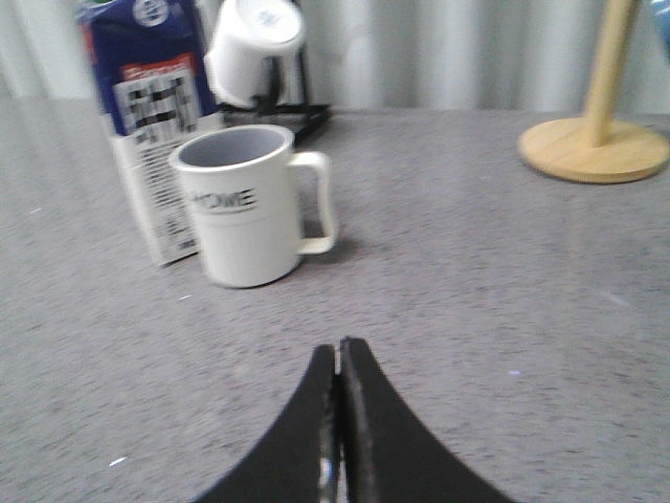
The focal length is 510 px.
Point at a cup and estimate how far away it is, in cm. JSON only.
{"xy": [236, 172], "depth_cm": 32.1}
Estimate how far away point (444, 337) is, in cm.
30.4
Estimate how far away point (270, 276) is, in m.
0.369
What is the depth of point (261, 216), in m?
0.343
